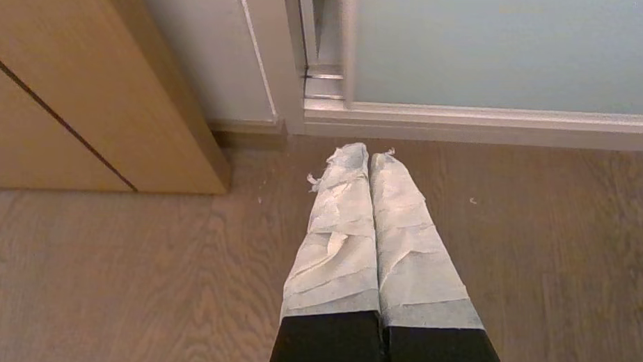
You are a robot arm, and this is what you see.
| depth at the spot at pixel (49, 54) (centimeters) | 43.8 |
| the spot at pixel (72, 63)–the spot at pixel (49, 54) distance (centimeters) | 2.1 |
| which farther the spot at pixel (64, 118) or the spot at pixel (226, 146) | spot at pixel (226, 146) |
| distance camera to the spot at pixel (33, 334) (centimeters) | 70.8 |
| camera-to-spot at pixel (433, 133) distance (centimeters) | 80.1 |
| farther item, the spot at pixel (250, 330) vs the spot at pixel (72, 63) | spot at pixel (250, 330) |
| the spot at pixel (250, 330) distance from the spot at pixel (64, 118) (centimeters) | 39.8 |
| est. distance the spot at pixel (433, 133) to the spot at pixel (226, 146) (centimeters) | 37.4 |
